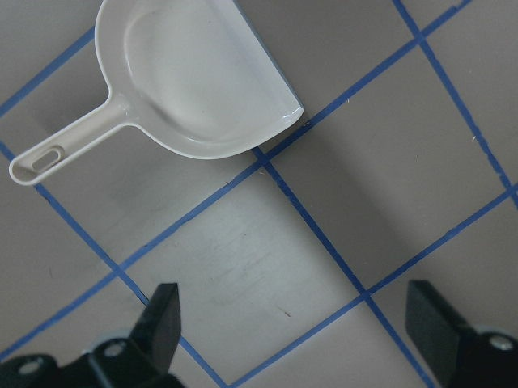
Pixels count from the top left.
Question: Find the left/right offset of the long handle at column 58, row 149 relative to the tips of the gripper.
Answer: Left: 227 mm

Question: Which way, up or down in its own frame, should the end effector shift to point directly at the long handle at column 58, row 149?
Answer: Up

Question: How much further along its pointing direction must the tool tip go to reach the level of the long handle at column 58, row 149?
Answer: Approximately 231 mm

